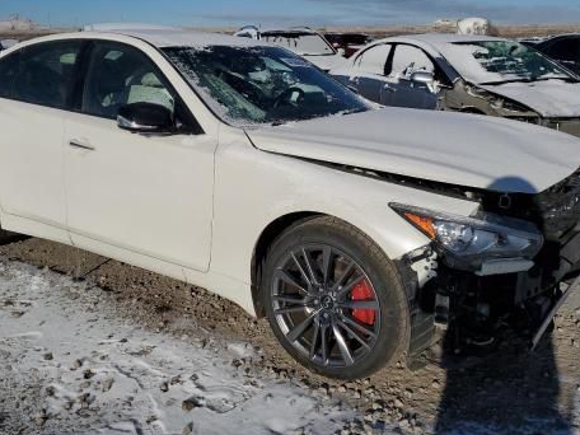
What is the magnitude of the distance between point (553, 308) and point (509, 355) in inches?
20.5

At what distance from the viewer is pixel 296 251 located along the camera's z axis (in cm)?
319

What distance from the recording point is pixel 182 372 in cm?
334

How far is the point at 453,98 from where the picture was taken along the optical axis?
7.31 m

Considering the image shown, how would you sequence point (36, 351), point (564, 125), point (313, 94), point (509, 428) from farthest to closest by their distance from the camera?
point (564, 125) > point (313, 94) > point (36, 351) > point (509, 428)

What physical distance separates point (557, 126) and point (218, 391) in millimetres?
5080

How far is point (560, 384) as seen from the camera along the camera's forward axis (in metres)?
3.27

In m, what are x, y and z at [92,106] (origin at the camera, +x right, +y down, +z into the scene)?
(-1.25, -0.70, 4.02)

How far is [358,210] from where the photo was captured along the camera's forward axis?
2.96 metres

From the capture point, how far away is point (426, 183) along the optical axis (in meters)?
2.98

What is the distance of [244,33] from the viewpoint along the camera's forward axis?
51.0ft

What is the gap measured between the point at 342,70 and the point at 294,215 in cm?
613

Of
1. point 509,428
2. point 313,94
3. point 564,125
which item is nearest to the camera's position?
point 509,428

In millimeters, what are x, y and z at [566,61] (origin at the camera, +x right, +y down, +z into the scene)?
(4693, -2650, 11131)

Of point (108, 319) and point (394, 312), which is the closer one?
point (394, 312)

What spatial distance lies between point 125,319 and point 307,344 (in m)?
1.24

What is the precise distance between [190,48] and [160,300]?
1629mm

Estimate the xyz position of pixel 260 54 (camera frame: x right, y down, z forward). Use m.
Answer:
(-0.20, -1.09, 4.30)

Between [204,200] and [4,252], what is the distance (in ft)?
7.77

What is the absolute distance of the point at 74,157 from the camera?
3980 mm

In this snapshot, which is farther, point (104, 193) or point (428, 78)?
point (428, 78)

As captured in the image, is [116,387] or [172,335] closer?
[116,387]

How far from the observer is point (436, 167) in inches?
115
